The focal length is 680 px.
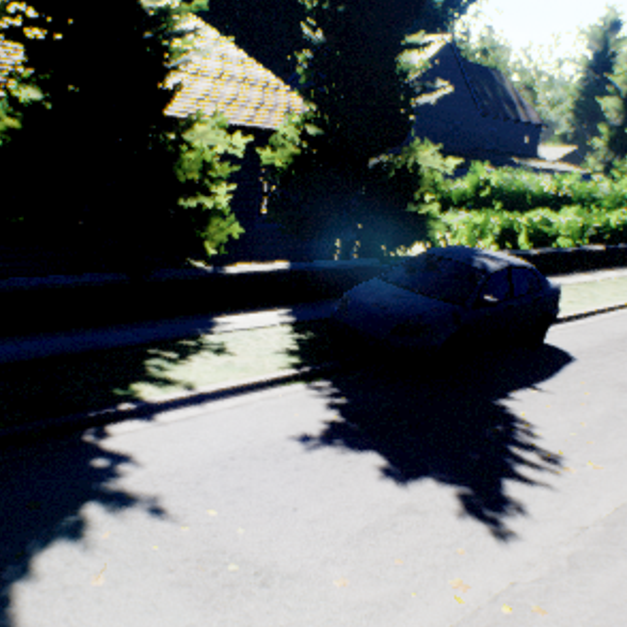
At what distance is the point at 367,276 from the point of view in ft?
50.7

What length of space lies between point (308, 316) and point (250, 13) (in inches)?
1957

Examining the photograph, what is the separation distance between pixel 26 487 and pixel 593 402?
7582mm

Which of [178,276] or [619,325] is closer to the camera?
[178,276]

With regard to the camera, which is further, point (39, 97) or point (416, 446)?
point (39, 97)

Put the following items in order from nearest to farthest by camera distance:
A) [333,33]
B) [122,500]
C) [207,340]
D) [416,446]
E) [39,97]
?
[122,500] < [416,446] < [207,340] < [39,97] < [333,33]

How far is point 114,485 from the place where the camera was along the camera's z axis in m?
6.11

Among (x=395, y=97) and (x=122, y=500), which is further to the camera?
(x=395, y=97)

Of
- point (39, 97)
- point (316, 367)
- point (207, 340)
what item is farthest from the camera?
point (39, 97)

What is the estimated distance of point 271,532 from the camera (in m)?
5.58

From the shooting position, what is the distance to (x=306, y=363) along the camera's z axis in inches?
388

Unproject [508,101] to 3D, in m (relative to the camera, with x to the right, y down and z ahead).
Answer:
(15.98, -17.26, 56.82)

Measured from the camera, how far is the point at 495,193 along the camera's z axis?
31239 millimetres

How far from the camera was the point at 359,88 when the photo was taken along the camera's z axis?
15973 millimetres

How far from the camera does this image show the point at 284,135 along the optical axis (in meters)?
17.5

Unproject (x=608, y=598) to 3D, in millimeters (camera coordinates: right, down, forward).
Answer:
(2263, 2189, 5130)

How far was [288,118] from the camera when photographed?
677 inches

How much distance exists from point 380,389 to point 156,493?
4.16 meters

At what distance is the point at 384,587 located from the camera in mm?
4988

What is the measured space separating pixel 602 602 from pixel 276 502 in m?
2.76

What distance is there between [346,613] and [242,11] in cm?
5632

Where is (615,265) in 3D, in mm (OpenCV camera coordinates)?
(11085, -1714, 25193)

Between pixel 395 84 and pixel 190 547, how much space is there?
44.5 feet
